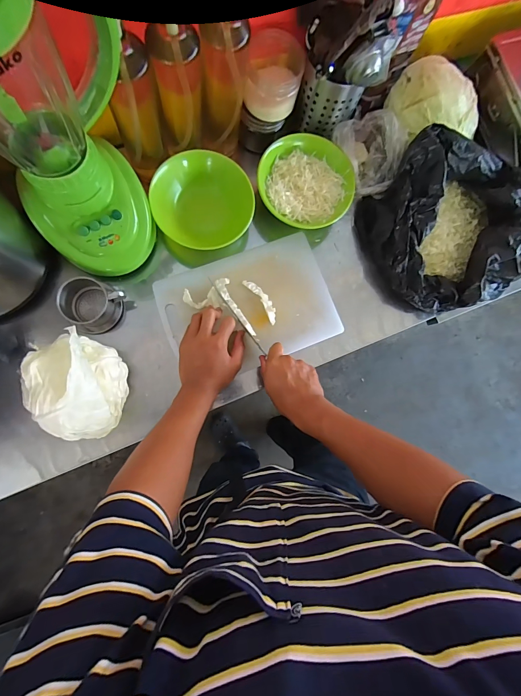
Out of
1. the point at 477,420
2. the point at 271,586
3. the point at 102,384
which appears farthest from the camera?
the point at 477,420

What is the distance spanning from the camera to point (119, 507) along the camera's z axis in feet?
1.02

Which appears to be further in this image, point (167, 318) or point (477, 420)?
point (477, 420)

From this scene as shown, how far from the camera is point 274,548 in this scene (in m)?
0.30

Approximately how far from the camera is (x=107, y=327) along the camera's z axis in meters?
0.57

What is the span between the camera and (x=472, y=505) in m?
0.31

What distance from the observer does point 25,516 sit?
1184 mm

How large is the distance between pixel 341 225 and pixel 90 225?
0.45m

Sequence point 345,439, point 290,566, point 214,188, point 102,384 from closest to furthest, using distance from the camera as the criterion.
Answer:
point 290,566, point 345,439, point 102,384, point 214,188

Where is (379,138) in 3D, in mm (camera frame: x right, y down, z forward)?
(214, -375, 573)

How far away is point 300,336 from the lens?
0.59 metres

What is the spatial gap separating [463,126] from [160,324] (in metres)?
0.65

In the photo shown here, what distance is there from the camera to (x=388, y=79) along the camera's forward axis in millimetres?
596

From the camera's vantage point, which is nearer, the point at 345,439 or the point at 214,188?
the point at 345,439

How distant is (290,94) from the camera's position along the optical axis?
0.52 m

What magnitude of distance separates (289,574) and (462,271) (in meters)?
0.61

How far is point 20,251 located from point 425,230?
2.190 feet

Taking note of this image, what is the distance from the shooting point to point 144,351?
56.9 cm

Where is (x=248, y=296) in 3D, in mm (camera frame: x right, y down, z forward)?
(-21, -94, 581)

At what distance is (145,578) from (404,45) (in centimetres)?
84.7

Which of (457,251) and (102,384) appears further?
(457,251)

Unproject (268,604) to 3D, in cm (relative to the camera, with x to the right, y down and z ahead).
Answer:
(0.5, 17.3, 21.6)

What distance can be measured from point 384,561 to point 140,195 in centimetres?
56.4
